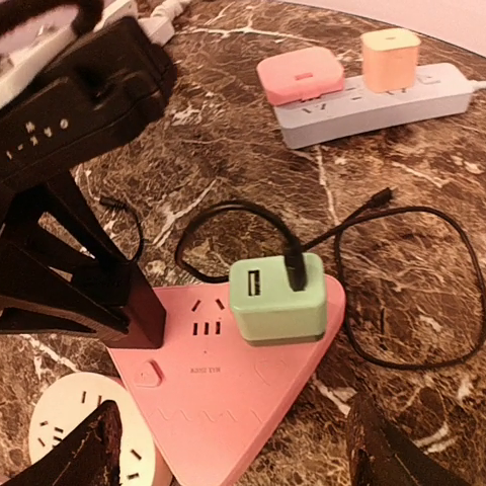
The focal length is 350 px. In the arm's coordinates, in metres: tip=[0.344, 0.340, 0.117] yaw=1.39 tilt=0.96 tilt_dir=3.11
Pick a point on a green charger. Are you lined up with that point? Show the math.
Green charger: at (274, 314)
Spot straight below the gripper: (263, 417)
Error right in the picture ≈ 0.011 m
Error up in the picture ≈ 0.041 m
Picture right, in the arm's axes = (cos(yaw), sin(yaw)) = (cos(1.39), sin(1.39)) = (0.180, 0.984)
Picture up, in the arm's axes = (-sin(yaw), cos(yaw)) = (-0.984, 0.180)
Move = error right × picture right + error up × picture up = 0.011 × (0.180, 0.984) + 0.041 × (-0.984, 0.180) = (-0.038, 0.018) m
New position = tip + move = (0.344, 0.340) + (-0.038, 0.018) = (0.306, 0.358) m
Length of the move = √((-0.038)² + 0.018²) = 0.042 m
Lined up (within 0.02 m)? 0.042 ≥ 0.02, so no
